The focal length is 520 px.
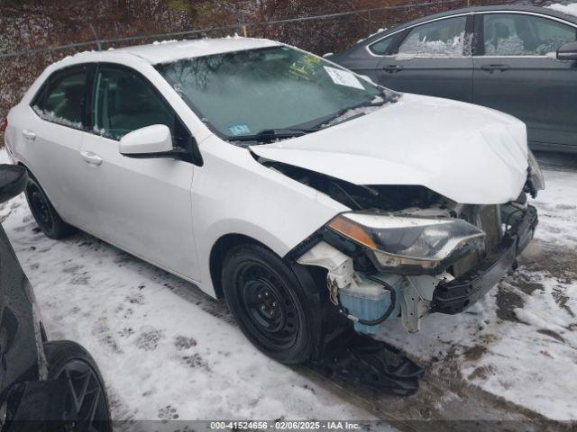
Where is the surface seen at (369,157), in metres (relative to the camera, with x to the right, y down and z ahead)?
(0.40, -0.29, 2.55)

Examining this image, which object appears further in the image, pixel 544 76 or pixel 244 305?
pixel 544 76

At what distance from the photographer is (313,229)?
2.43 metres

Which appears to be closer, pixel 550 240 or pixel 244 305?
pixel 244 305

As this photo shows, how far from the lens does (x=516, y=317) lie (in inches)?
123

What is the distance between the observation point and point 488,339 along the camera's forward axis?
2.97 m

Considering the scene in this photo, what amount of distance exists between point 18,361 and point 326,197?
4.66 ft

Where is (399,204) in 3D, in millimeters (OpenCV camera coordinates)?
(563, -57, 2617)

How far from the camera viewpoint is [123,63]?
3.49 meters

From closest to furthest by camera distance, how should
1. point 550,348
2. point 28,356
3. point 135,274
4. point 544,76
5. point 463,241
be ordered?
1. point 28,356
2. point 463,241
3. point 550,348
4. point 135,274
5. point 544,76

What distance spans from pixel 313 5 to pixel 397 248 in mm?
9840

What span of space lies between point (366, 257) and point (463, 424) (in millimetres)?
923

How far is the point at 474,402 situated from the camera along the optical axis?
8.41ft

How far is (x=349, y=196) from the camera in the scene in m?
2.53

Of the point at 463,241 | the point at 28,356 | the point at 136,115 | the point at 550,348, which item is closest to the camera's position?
the point at 28,356

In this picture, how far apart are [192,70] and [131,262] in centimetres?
178

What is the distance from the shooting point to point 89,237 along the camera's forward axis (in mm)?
4926

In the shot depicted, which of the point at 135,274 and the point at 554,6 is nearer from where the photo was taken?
the point at 135,274

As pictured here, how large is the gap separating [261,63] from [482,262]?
203 cm

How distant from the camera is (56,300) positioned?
12.6ft

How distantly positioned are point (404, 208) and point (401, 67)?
380 cm

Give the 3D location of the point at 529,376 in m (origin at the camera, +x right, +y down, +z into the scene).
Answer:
(1.25, 0.83, 2.68)

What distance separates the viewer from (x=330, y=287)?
8.01ft
